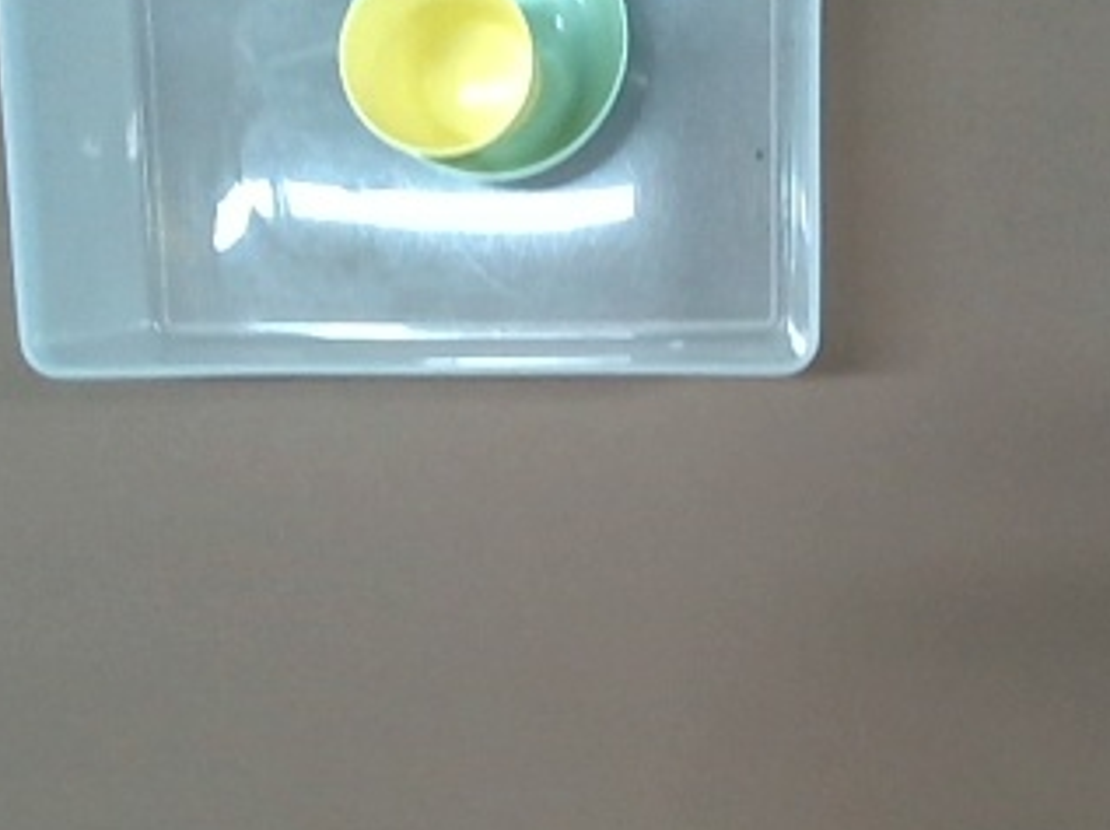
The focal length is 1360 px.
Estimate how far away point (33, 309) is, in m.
0.55
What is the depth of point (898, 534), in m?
0.65
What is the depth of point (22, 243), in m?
0.54
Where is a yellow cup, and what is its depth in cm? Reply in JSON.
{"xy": [439, 54], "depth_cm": 55.1}
